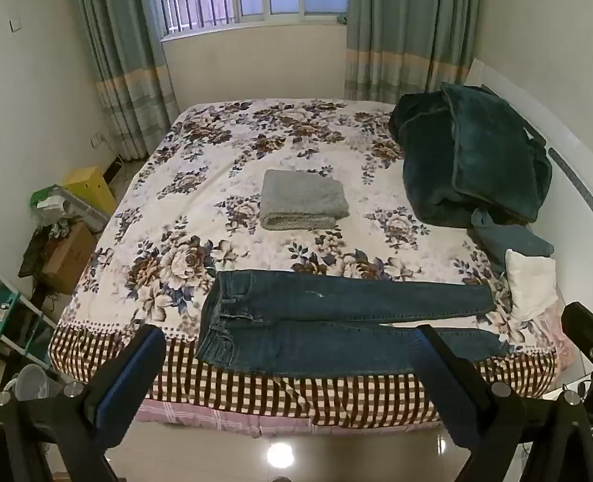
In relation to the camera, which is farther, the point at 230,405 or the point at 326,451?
the point at 326,451

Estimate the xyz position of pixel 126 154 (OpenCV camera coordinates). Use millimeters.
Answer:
(-1487, -756, 2179)

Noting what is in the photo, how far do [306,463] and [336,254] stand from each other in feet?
2.65

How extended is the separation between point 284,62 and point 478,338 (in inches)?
76.19

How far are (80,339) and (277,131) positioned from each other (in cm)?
131.9

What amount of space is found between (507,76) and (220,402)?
1971 mm

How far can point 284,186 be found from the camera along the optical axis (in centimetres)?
104.8

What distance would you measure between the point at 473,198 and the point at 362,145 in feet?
2.11

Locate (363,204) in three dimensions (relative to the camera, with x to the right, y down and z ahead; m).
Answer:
(0.260, -0.140, 1.115)

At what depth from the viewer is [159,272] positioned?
904 millimetres

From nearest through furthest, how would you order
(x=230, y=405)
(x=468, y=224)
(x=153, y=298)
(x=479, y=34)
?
(x=230, y=405), (x=153, y=298), (x=468, y=224), (x=479, y=34)

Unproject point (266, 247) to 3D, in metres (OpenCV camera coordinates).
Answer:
(-0.101, 0.023, 0.975)

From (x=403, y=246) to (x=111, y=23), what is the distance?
7.497ft

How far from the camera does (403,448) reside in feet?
2.90

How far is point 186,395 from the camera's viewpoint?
651mm

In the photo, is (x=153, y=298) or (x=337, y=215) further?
(x=337, y=215)

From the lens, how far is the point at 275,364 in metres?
0.70

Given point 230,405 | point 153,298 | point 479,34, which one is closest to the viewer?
point 230,405

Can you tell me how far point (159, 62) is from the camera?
5.409 ft

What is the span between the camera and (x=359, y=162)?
1279 millimetres

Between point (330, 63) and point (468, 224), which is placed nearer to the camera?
point (468, 224)

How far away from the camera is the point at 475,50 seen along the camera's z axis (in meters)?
1.38

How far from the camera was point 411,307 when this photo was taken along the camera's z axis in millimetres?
816
